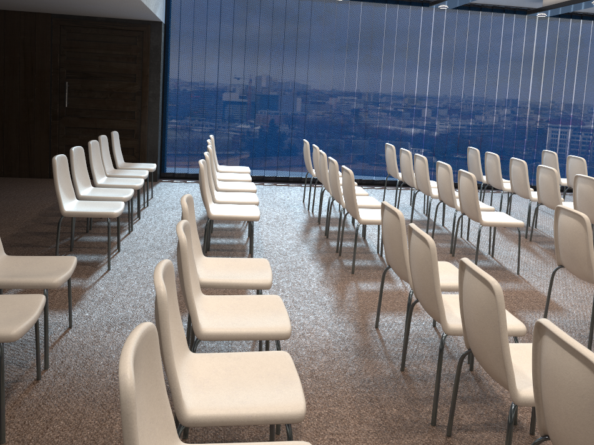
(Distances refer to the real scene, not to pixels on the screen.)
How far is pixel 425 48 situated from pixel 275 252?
523 centimetres

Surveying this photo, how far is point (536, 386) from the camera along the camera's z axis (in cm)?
190

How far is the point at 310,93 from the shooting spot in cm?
870

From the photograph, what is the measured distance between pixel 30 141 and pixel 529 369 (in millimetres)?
7785

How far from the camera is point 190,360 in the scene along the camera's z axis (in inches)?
88.9

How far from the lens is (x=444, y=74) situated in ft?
29.2

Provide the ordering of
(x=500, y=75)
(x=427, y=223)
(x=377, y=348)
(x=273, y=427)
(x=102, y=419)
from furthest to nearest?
(x=500, y=75) → (x=427, y=223) → (x=377, y=348) → (x=102, y=419) → (x=273, y=427)

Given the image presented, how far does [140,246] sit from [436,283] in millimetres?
3359

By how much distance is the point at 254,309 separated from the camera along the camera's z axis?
2829 mm

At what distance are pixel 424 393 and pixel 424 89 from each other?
6825 millimetres

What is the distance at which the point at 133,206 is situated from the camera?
6857 millimetres

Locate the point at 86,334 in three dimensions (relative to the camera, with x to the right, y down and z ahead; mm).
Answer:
(-1281, 673, 3481)

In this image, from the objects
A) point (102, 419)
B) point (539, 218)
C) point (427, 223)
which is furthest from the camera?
point (539, 218)

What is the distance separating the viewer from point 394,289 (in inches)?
179

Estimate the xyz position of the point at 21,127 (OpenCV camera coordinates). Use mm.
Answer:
(-4095, -1418, 8057)

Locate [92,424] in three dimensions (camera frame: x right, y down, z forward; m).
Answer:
(-0.92, 0.90, 2.64)

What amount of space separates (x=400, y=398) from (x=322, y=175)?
3.34 meters

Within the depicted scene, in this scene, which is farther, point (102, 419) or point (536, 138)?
point (536, 138)

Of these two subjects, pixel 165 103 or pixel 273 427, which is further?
pixel 165 103

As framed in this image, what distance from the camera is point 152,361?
1628 mm

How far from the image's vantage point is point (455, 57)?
29.0 feet

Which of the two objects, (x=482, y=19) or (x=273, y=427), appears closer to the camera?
(x=273, y=427)

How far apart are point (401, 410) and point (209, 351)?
3.79 ft
